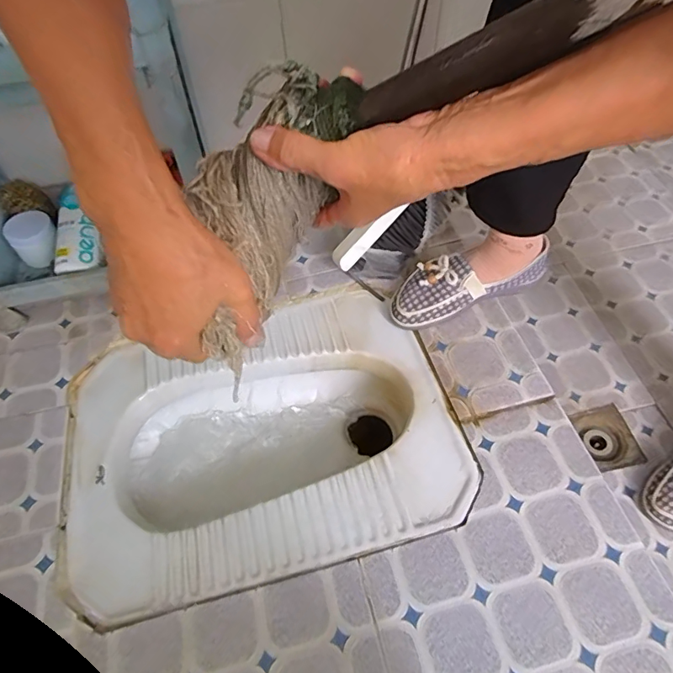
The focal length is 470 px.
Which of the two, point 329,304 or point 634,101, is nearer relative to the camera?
point 634,101

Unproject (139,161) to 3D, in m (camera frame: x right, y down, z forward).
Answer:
(-0.102, -0.091, 0.245)

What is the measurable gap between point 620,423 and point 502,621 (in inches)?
14.99

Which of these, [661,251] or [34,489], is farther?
[661,251]

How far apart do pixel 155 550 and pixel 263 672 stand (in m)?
0.180

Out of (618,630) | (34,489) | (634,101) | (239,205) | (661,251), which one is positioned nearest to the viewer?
(634,101)

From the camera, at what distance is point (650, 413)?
0.715 m

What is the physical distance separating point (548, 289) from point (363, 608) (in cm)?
62.3

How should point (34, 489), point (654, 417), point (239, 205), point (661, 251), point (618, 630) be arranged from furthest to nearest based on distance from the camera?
1. point (661, 251)
2. point (654, 417)
3. point (34, 489)
4. point (618, 630)
5. point (239, 205)

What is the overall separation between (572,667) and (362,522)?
24.1 cm

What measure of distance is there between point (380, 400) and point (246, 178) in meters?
0.521

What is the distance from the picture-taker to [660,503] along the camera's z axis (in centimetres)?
61.3

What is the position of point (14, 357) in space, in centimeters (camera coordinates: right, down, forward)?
(-47.4, 3.0, 69.8)

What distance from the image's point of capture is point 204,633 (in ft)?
1.614

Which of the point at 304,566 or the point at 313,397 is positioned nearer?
the point at 304,566

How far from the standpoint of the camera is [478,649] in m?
0.467

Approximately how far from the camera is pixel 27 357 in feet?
2.286

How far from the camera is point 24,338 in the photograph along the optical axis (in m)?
0.713

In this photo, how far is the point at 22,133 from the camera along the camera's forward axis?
0.751 meters

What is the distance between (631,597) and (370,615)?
0.871 feet

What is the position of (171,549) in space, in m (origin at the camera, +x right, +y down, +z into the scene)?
(-0.191, 0.246, 0.546)

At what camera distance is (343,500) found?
22.16 inches

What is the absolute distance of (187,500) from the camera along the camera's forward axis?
66.2cm
